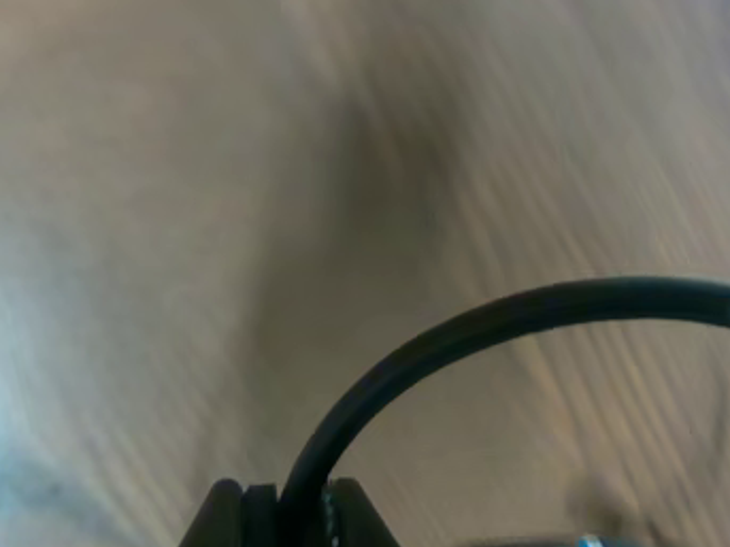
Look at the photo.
<question>How far is point (86, 158) to point (333, 103)? (in centimeters) Roughly is fine.</question>
<answer>11 centimetres</answer>
<question>How far is point (203, 175) to point (379, 260)? (in centimeters) Roughly is fine.</question>
<answer>9 centimetres</answer>
<question>How far is point (24, 294) to point (722, 535)? (in centimeters) Roughly is fine.</question>
<answer>38 centimetres</answer>
<question>What's the distance from my viewpoint to point (379, 260)? (in centimeters) Roughly is fine.</question>
<answer>32 centimetres</answer>
<question>Along the viewing direction, how far away is point (333, 103)? (in centimeters) Roughly is fine.</question>
<answer>32 centimetres</answer>
<question>Quick one: point (86, 158) nearer the lens than point (722, 535)?</question>
<answer>yes</answer>
<question>Work out how far point (24, 294) is from the camera's viewpoint. (in centimeters) Roughly is fine.</question>
<answer>26 centimetres</answer>
